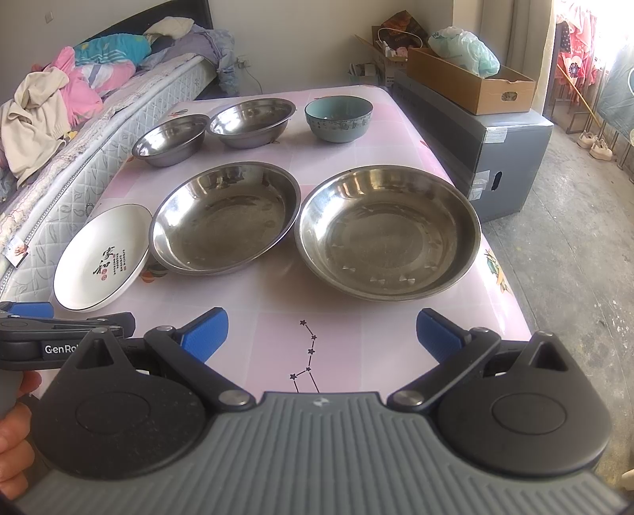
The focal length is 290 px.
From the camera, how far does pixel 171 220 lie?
0.363m

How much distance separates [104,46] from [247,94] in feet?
3.552

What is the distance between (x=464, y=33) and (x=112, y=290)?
1164 mm

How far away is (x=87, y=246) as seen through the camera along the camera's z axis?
350 mm

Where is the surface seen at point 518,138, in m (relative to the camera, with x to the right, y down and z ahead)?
(0.605, -0.314, 0.724)

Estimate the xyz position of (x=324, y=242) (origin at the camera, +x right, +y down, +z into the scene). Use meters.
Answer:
(0.004, 0.002, 0.328)

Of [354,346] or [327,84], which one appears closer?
[354,346]

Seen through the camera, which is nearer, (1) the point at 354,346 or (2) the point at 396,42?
(1) the point at 354,346

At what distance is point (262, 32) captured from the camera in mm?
1571

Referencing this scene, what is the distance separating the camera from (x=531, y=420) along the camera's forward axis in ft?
0.132

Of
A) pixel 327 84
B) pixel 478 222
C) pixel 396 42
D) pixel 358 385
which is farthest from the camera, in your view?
pixel 327 84

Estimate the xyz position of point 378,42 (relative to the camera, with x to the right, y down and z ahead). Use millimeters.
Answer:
(348, -1193, 1472)

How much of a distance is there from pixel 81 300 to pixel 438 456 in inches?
16.52

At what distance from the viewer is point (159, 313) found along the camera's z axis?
28.9 cm

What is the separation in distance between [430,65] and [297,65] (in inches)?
48.65

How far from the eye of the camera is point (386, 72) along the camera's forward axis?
147.1cm

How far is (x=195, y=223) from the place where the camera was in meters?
0.377

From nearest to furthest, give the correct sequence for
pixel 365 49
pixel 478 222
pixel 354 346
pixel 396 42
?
pixel 354 346, pixel 478 222, pixel 396 42, pixel 365 49

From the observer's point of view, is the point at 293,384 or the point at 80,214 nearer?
the point at 293,384

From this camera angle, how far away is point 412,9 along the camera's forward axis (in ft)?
4.513

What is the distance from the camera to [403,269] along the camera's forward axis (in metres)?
0.300

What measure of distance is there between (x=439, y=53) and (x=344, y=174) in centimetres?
88.4

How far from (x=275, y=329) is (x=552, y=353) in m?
0.240
